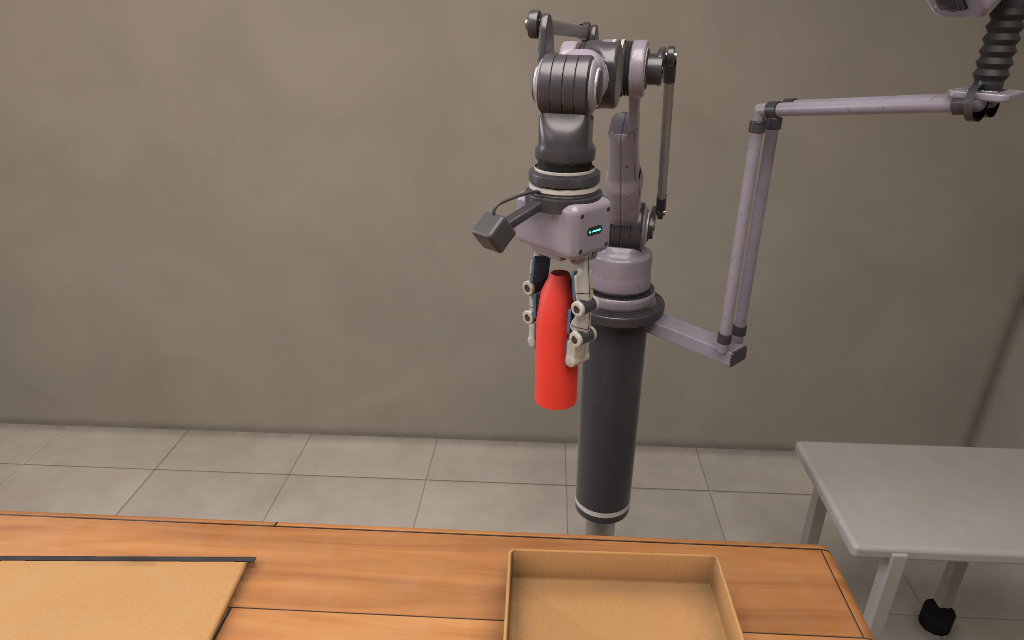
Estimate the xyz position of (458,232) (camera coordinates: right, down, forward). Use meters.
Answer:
(-0.162, -0.265, 2.023)

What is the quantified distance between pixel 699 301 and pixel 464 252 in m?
0.743

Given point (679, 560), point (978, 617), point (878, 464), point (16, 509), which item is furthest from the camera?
point (16, 509)

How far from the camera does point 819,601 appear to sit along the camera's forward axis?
2.718ft

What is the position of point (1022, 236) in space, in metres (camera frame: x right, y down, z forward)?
(1.475, -0.241, 1.931)

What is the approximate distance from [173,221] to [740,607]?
1.928m

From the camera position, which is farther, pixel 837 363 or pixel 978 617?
pixel 837 363

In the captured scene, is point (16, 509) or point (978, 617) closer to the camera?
point (978, 617)

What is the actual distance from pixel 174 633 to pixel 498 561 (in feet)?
1.284

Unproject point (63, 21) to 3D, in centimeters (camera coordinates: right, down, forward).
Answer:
(-122.6, -81.6, 182.7)

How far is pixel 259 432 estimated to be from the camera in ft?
7.826

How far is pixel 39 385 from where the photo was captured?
2353mm

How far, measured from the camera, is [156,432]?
93.86 inches

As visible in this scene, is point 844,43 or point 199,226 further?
point 199,226

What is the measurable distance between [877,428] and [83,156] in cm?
264.8

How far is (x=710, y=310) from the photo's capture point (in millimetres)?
2086

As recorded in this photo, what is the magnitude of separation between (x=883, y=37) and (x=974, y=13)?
49.64 inches

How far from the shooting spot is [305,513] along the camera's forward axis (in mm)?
2009

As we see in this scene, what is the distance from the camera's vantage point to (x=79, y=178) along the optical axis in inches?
79.41

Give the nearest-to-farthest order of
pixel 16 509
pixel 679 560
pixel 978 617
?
1. pixel 679 560
2. pixel 978 617
3. pixel 16 509

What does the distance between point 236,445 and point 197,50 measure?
4.174ft

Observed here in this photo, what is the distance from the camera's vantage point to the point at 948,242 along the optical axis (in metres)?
1.951

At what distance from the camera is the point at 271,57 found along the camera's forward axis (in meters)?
1.837
